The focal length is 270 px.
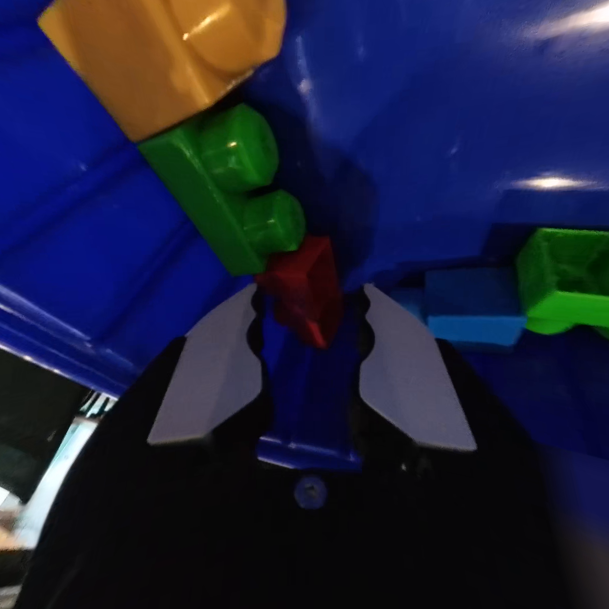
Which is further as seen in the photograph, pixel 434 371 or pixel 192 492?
pixel 434 371

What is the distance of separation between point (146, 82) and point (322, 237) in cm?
8.2

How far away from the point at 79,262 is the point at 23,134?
0.032 meters

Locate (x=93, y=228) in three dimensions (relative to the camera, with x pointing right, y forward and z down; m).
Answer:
(-0.064, 0.083, -0.023)

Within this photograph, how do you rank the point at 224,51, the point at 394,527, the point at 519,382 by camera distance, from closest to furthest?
the point at 394,527, the point at 224,51, the point at 519,382

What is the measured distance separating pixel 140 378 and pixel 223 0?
0.096 m

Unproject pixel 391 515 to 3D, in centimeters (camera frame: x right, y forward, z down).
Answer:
(1.5, 4.6, 3.7)

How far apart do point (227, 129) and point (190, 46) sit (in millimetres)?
21

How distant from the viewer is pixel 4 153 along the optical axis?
0.066 m

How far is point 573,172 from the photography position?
9.2 centimetres

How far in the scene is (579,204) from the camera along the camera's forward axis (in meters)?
0.099

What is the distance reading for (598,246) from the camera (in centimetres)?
10.5

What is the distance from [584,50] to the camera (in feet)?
0.234

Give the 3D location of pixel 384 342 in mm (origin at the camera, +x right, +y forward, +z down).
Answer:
(27, 90, 13)

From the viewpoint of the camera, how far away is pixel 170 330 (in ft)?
0.347

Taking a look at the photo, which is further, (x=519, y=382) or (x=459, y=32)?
(x=519, y=382)

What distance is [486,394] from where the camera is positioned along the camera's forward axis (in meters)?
0.072

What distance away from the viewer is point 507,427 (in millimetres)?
64

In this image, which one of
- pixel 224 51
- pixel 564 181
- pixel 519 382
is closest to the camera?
pixel 224 51

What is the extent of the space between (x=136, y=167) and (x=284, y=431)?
0.434 feet

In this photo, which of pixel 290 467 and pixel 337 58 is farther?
pixel 290 467

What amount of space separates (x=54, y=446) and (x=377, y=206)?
876 mm

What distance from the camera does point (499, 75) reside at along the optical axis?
0.259 ft
